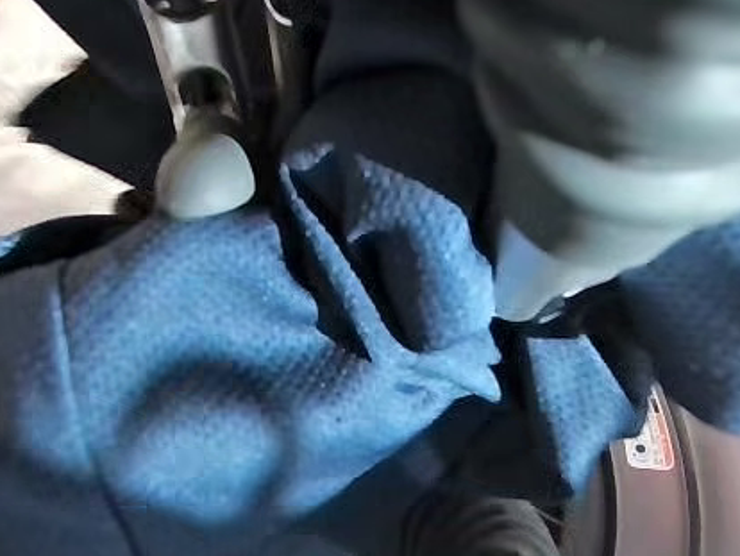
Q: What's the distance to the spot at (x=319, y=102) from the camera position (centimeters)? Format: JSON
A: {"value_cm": 7.8}
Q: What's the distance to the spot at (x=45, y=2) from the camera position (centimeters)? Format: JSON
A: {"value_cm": 12.8}
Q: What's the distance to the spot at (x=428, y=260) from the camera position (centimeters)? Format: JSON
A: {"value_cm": 7.4}
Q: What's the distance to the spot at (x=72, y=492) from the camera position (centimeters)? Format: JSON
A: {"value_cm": 7.9}
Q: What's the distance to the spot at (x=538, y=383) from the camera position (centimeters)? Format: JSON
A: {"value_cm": 9.9}
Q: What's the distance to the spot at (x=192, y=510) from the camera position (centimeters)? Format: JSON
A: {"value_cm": 8.4}
